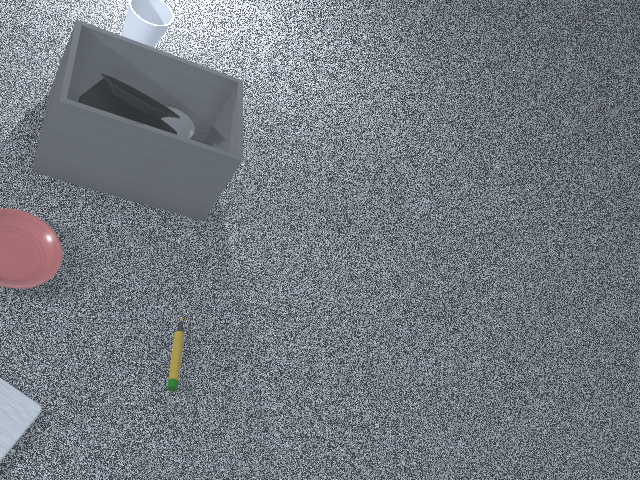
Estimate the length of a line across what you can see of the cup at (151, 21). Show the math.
Actual size ≈ 7.9 cm
Endpoints: (127, 12), (167, 27)
Size in the image = √((167 − 127)² + (27 − 12)²) = 43 px
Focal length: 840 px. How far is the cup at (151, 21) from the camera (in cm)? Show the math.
Distance = focal length × actual size ÷ size in the image = 840 × 7.9 ÷ 43 = 154.3 cm
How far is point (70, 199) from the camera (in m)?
1.385
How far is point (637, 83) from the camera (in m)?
2.811
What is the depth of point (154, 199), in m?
1.447
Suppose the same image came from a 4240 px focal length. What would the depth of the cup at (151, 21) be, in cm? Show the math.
Distance = focal length × actual size ÷ size in the image = 4240 × 7.9 ÷ 43 = 779.0 cm
